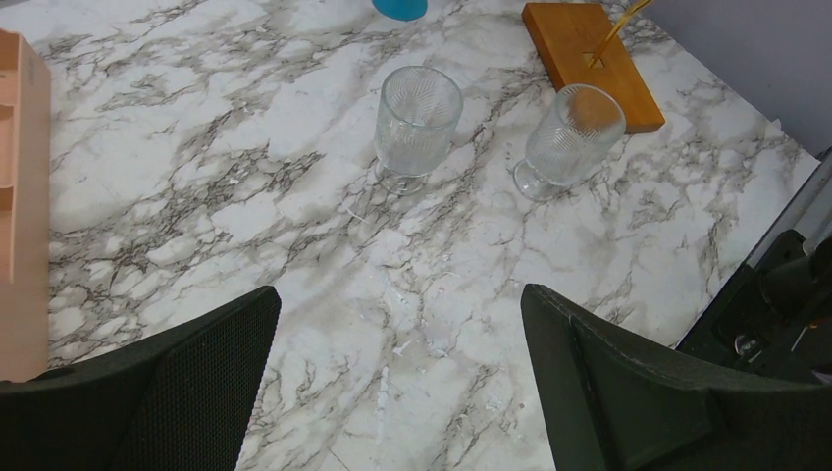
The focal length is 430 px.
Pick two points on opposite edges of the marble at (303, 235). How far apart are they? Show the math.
Physical size ≈ 73.6 cm
Edges: (52, 235), (760, 235)
Apparent size = 760 − 52 = 708 px
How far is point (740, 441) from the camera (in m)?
0.053
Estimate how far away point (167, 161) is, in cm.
40.0
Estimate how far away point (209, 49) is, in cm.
46.3
